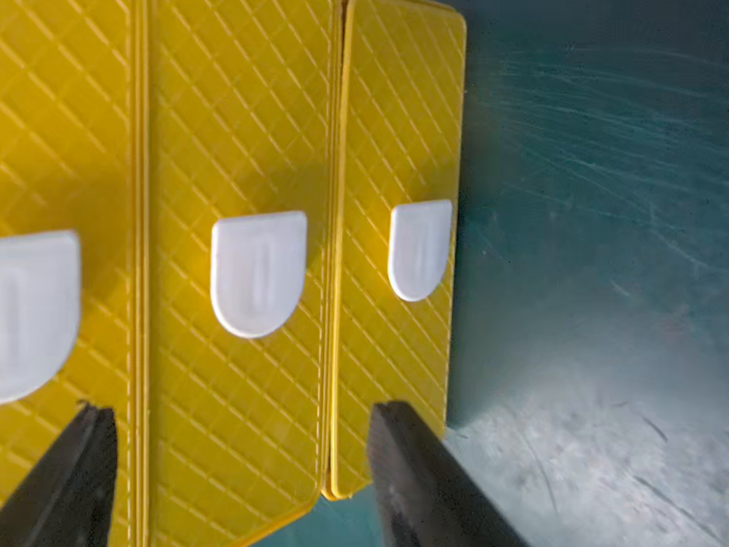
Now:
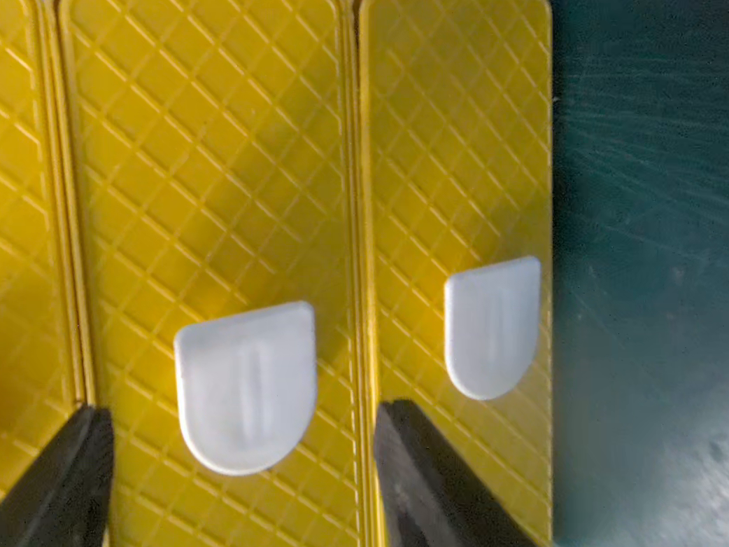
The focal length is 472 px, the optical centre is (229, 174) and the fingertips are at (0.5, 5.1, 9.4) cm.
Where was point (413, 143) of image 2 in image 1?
[375, 109]
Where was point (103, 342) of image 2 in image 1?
[157, 229]
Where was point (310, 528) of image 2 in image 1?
[286, 393]
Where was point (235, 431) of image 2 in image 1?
[248, 301]
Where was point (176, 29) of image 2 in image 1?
out of view
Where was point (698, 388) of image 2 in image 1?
[560, 297]
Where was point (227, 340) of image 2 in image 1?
[249, 232]
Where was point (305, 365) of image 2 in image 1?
[298, 260]
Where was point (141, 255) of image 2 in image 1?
[188, 165]
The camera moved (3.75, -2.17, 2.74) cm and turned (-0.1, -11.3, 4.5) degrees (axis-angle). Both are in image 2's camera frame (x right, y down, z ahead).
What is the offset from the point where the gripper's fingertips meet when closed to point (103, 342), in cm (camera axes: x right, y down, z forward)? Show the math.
In image 1: (157, 229)
Lens distortion: small
Corrected for the turn = (157, 229) rotated by (0.1, 11.3, -4.5) degrees = (255, 229)
Disparity in x = 255 − 103 = 152 px
Pixels from centre = 255 − 229 = 26 px
Depth = (focal length × move right − pixels from centre × move ahead) ÷ disparity = (472 × 3.75 − 26 × 2.74) ÷ 152 = (1770 − 71.24) ÷ 152 = 1698.76 ÷ 152 = 11.2 cm
Right of the camera ≈ -3.0 cm
Down from the camera ≈ 3.7 cm
Offset = (right, down, depth) − fingertips = (-3.0, 3.7, 11.2) − (0.5, 5.1, 9.4) = (-3.5, -1.4, 1.8) cm
Between the fingers? no
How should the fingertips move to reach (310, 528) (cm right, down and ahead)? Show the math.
In image 1: (286, 393)
Lens distortion: small
Corrected for the turn = (286, 393) rotated by (0.1, 11.3, -4.5) degrees = (402, 393)
Disparity in y = 393 − 528 = -135 px
Pixels from centre = 393 − 174 = 219 px
Depth = (focal length × move down − pixels from centre × move ahead) ÷ disparity = (472 × (-2.17) − 219 × 2.74) ÷ (-135) = (-1024.24 − 600.06) ÷ (-135) = -1624.3 ÷ (-135) = 12.0 cm
Right of the camera ≈ 2.1 cm
Down from the camera ≈ 8.4 cm
Offset = (right, down, depth) − fingertips = (2.1, 8.4, 12.0) − (0.5, 5.1, 9.4) = (1.6, 3.3, 2.6) cm
Between the fingers? no
